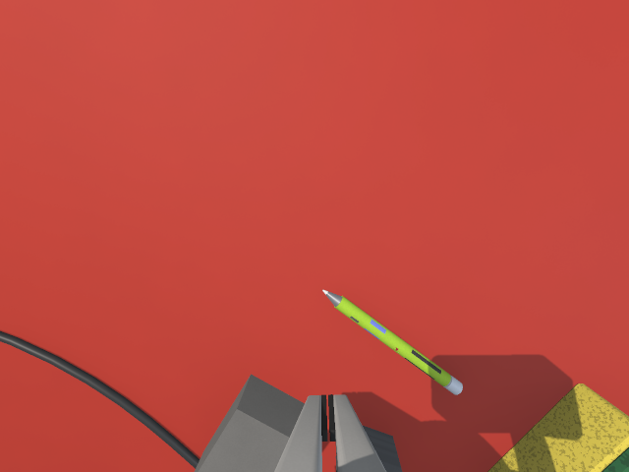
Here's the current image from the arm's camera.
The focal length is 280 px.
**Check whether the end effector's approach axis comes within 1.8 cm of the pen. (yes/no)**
no

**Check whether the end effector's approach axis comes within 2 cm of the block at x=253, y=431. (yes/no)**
no

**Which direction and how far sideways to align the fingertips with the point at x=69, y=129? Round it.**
13 cm left

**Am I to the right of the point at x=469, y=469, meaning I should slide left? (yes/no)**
no

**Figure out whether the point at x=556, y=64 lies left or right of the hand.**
right

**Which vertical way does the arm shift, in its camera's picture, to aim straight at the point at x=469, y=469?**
down

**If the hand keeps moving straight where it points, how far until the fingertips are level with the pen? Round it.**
about 2 cm

